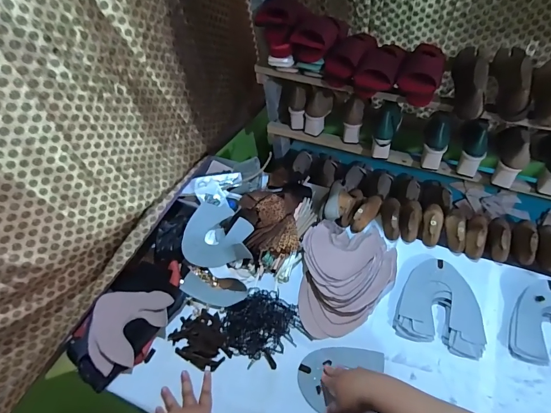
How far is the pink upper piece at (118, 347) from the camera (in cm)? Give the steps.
Opposite edges: (167, 293), (102, 374)
True size across the line of sight ≈ 23.4 cm
Apparent size = √((167 − 102)² + (374 − 293)²) = 104 px
Focal length ≈ 340 px
Distance from the camera = focal length × true size ÷ apparent size = 340 × 23.4 ÷ 104 = 76.5 cm
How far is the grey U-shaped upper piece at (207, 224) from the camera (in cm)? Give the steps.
Opposite edges: (184, 231), (253, 231)
True size across the line of sight ≈ 18.4 cm
Apparent size = 253 − 184 = 69 px
Distance from the camera = focal length × true size ÷ apparent size = 340 × 18.4 ÷ 69 = 90.7 cm
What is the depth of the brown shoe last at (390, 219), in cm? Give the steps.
Opposite edges: (390, 197), (389, 240)
True size across the line of sight ≈ 11.8 cm
Apparent size = √((390 − 389)² + (240 − 197)²) = 43 px
Distance from the camera = focal length × true size ÷ apparent size = 340 × 11.8 ÷ 43 = 93.3 cm
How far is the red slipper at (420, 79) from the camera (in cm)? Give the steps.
Opposite edges: (436, 46), (406, 101)
True size across the line of sight ≈ 15.0 cm
Apparent size = √((436 − 406)² + (101 − 46)²) = 63 px
Distance from the camera = focal length × true size ÷ apparent size = 340 × 15.0 ÷ 63 = 81.0 cm
